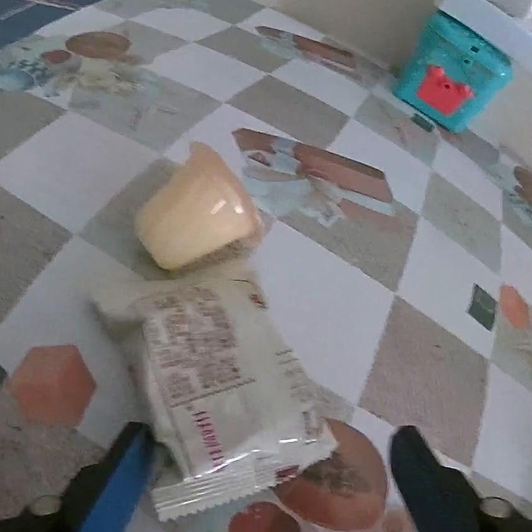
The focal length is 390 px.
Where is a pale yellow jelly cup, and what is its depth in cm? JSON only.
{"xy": [196, 220], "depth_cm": 12.8}
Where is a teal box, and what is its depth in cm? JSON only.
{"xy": [452, 69], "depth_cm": 22.7}
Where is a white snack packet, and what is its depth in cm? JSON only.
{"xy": [225, 378], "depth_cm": 11.6}
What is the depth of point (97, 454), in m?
0.111
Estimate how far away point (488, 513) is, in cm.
6.5
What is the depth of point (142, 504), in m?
0.109
